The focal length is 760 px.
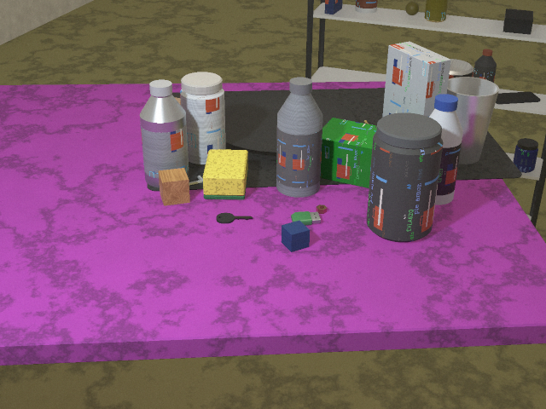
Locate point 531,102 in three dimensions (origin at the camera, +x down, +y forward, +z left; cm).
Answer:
(-31.9, 236.9, -80.8)

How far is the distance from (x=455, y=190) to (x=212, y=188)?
1.129ft

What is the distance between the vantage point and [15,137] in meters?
1.222

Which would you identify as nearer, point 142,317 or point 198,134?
point 142,317

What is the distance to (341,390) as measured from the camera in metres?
1.906

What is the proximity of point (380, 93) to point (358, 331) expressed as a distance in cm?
68.8

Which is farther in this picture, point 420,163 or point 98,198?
point 98,198

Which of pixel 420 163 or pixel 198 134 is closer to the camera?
pixel 420 163

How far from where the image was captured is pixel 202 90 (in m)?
1.076

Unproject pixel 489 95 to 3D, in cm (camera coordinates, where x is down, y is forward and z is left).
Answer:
(-15.6, 108.9, -31.1)

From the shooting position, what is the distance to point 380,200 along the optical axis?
3.092ft

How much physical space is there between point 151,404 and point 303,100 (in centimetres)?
111.3

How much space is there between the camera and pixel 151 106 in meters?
1.034

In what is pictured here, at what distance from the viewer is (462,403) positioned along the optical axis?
186.8 cm

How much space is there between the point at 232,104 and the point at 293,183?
0.314m

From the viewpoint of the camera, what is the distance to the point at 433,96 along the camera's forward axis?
1.060 metres

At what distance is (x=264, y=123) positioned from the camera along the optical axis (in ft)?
4.150
